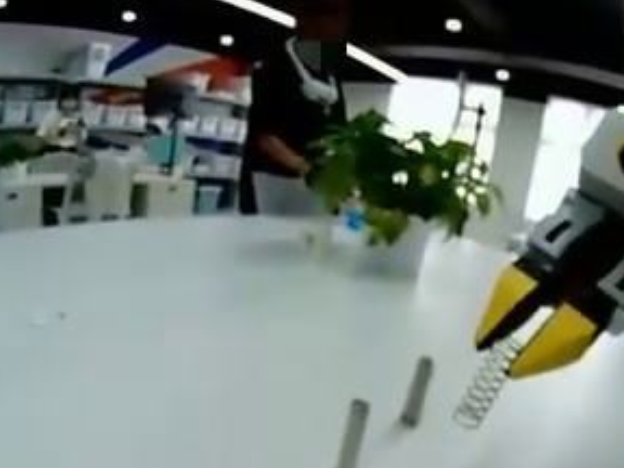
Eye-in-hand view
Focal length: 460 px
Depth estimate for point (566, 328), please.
Close to 19.1 cm.
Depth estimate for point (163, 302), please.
Close to 56.3 cm.
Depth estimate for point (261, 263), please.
Close to 85.3 cm.
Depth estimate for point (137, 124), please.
Close to 487.1 cm.
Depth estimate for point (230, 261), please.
Close to 84.3 cm.
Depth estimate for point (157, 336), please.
Close to 44.9 cm.
